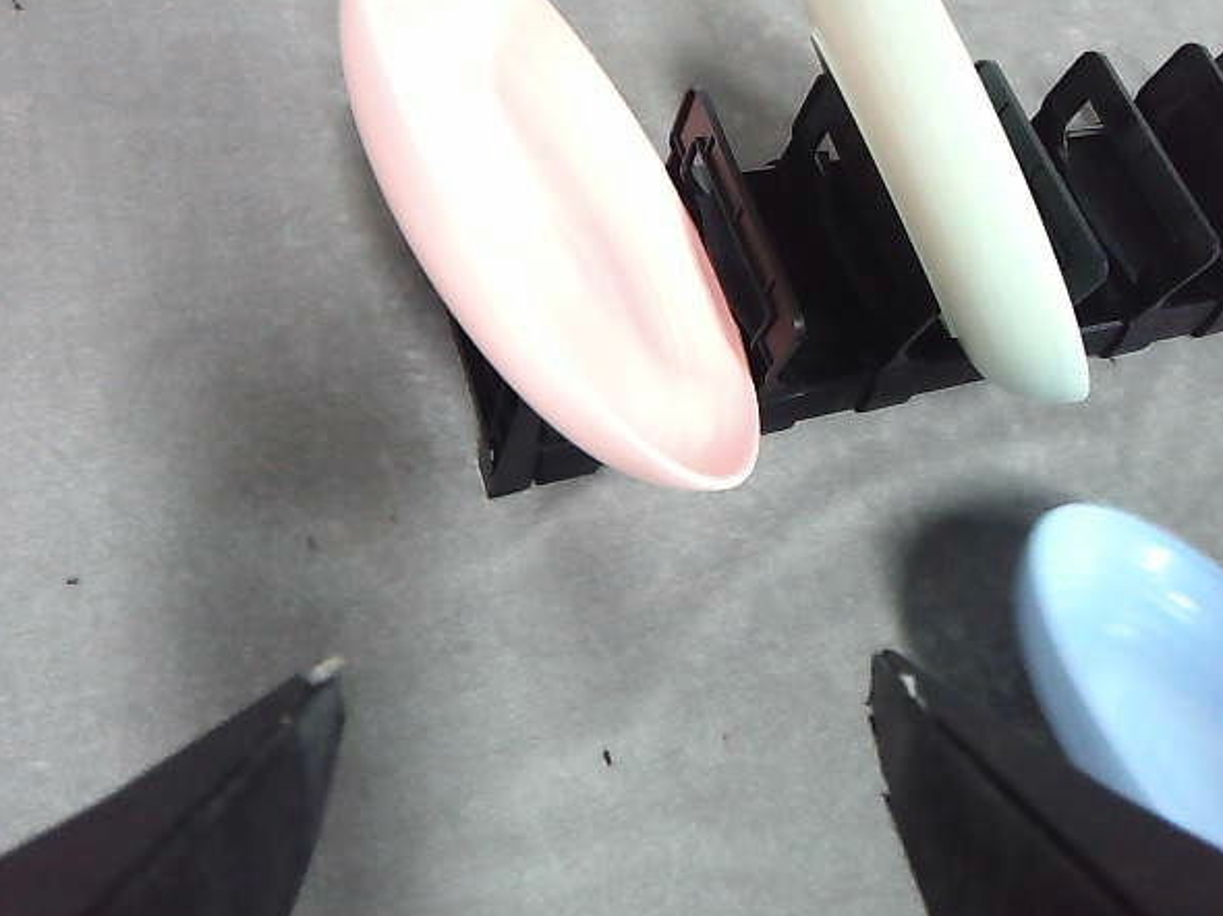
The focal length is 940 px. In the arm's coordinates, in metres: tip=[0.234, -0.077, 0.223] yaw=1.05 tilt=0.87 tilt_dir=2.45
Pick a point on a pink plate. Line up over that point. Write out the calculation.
Pink plate: pixel (539, 214)
Going straight down, the gripper lands at: (491, 851)
Offset right in the picture ≈ -0.002 m
Offset up in the picture ≈ 0.176 m
Picture right, in the arm's axes = (cos(yaw), sin(yaw)) = (cos(1.05), sin(1.05)) = (0.498, 0.867)
Picture up, in the arm's axes = (-sin(yaw), cos(yaw)) = (-0.867, 0.498)
Move = offset right × picture right + offset up × picture up = -0.002 × (0.498, 0.867) + 0.176 × (-0.867, 0.498) = (-0.154, 0.086) m
Goal = tip + move = (0.234, -0.077) + (-0.154, 0.086) = (0.080, 0.009) m
Distance to move = √((-0.154)² + 0.086²) = 0.176 m
Lined up before moving (within 0.02 m)? 0.176 ≥ 0.02, so no
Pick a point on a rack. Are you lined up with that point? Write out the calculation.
Rack: pixel (1143, 183)
Going straight down, the gripper lands at: (491, 851)
Offset right in the picture ≈ 0.253 m
Offset up in the picture ≈ 0.255 m
Picture right, in the arm's axes = (cos(yaw), sin(yaw)) = (cos(1.05), sin(1.05)) = (0.498, 0.867)
Picture up, in the arm's axes = (-sin(yaw), cos(yaw)) = (-0.867, 0.498)
Move = offset right × picture right + offset up × picture up = 0.253 × (0.498, 0.867) + 0.255 × (-0.867, 0.498) = (-0.095, 0.346) m
Goal = tip + move = (0.234, -0.077) + (-0.095, 0.346) = (0.139, 0.269) m
Distance to move = √((-0.095)² + 0.346²) = 0.359 m
Lined up (within 0.02 m)? 0.359 ≥ 0.02, so no
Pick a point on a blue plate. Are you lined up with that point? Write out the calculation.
Blue plate: pixel (1139, 633)
Going straight down, the gripper lands at: (491, 851)
Offset right in the picture ≈ 0.238 m
Offset up in the picture ≈ 0.076 m
Picture right, in the arm's axes = (cos(yaw), sin(yaw)) = (cos(1.05), sin(1.05)) = (0.498, 0.867)
Picture up, in the arm's axes = (-sin(yaw), cos(yaw)) = (-0.867, 0.498)
Move = offset right × picture right + offset up × picture up = 0.238 × (0.498, 0.867) + 0.076 × (-0.867, 0.498) = (0.053, 0.244) m
Goal = tip + move = (0.234, -0.077) + (0.053, 0.244) = (0.287, 0.167) m
Distance to move = √(0.053² + 0.244²) = 0.250 m
Lined up (within 0.02 m)? 0.250 ≥ 0.02, so no
